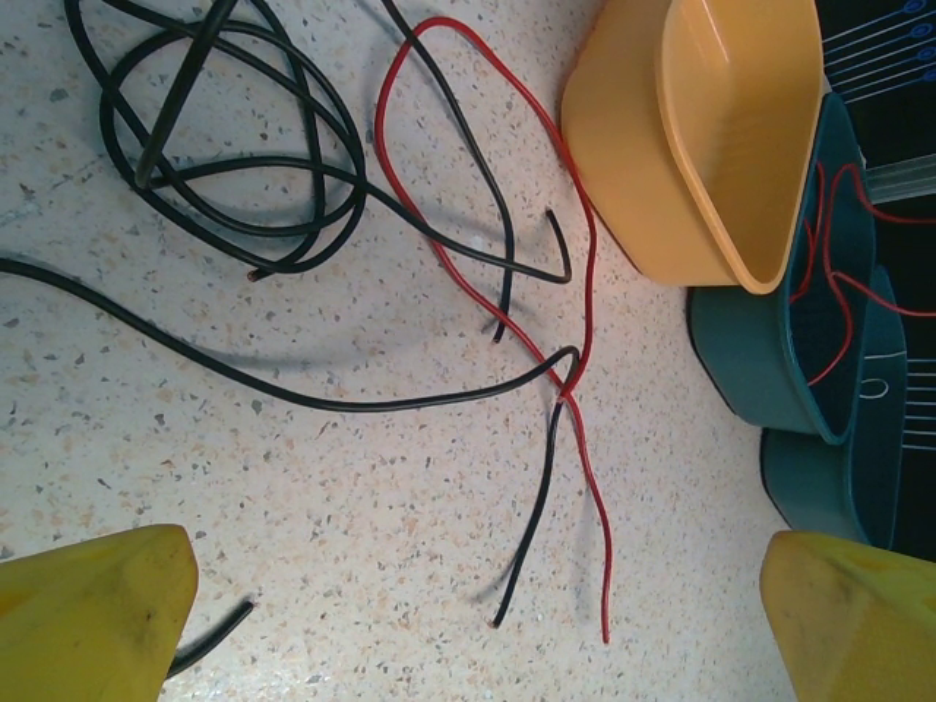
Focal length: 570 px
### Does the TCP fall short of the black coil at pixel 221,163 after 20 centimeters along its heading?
no

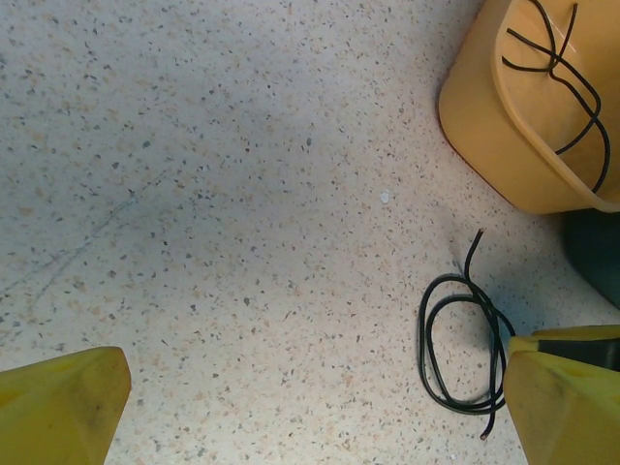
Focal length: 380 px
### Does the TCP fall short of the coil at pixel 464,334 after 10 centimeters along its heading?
yes

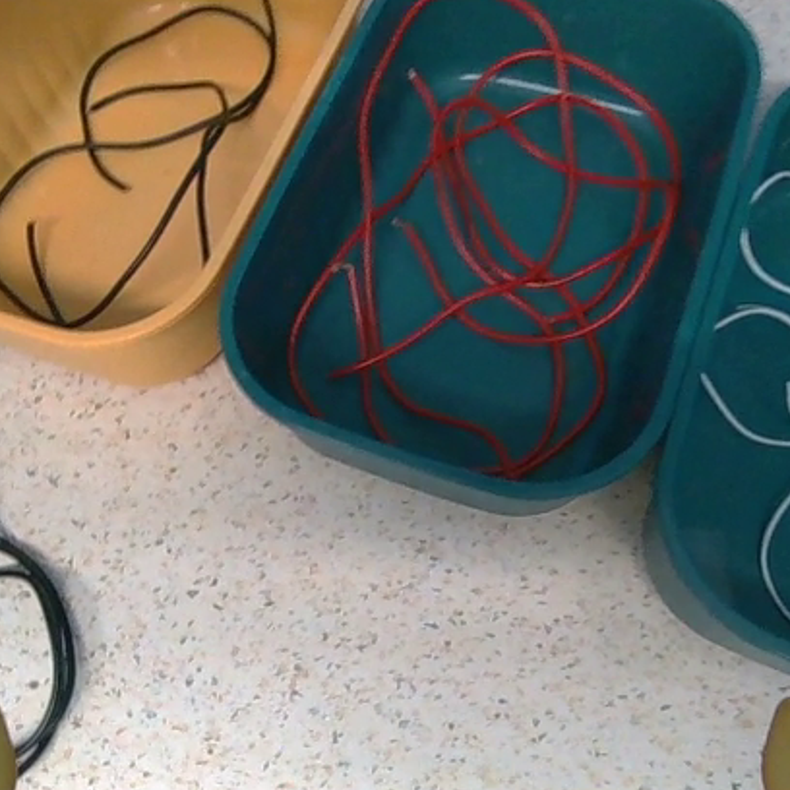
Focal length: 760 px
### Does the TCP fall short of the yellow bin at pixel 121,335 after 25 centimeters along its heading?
no

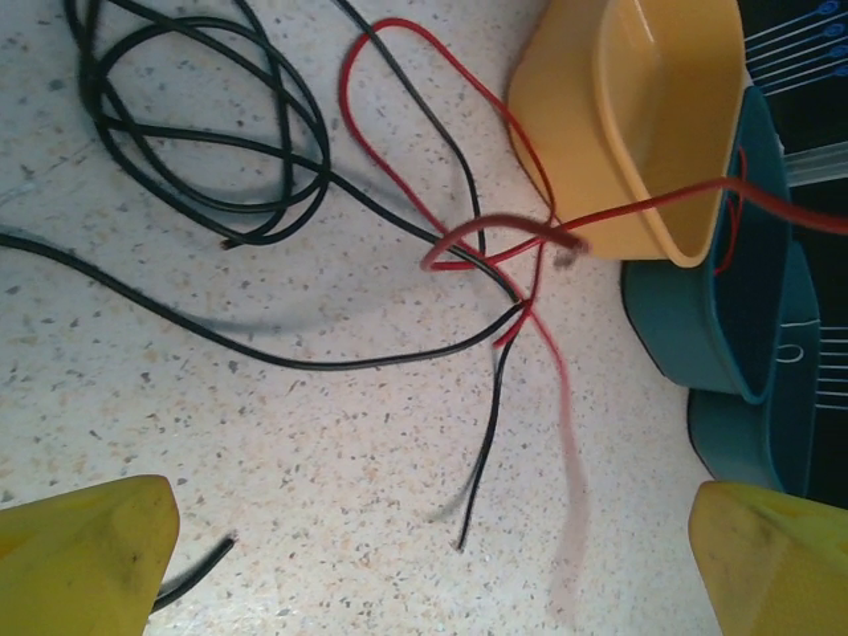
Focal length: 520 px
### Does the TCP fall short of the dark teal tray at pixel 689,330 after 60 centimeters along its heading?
no

